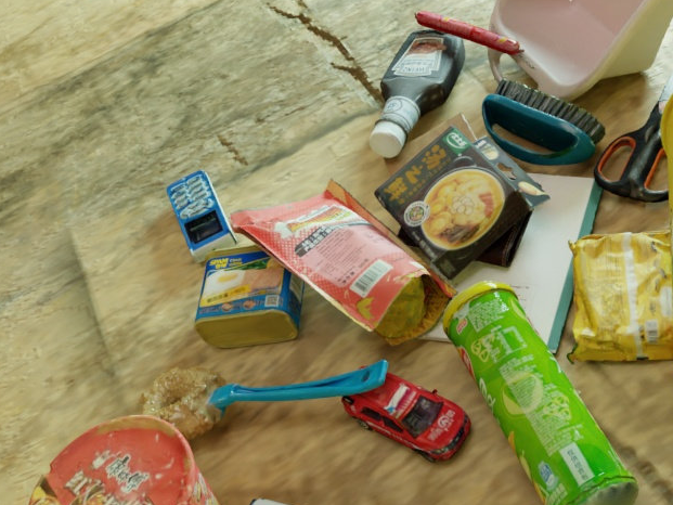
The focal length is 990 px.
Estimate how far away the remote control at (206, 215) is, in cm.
108.6
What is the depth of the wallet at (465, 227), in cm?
97.4
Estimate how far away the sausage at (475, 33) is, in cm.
112.8
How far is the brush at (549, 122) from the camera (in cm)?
103.4
